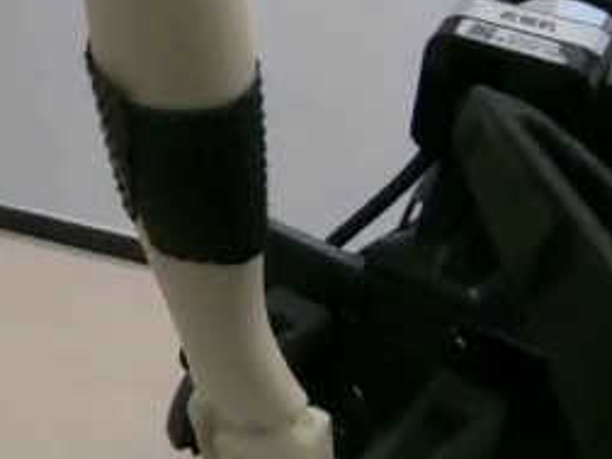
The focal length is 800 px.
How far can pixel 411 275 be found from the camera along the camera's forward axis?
0.23 metres

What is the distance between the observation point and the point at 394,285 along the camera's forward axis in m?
0.23

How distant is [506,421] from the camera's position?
0.755ft

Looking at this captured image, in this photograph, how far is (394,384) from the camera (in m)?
0.24

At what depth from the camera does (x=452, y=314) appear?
0.746 ft

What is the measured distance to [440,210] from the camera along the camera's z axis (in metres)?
0.25
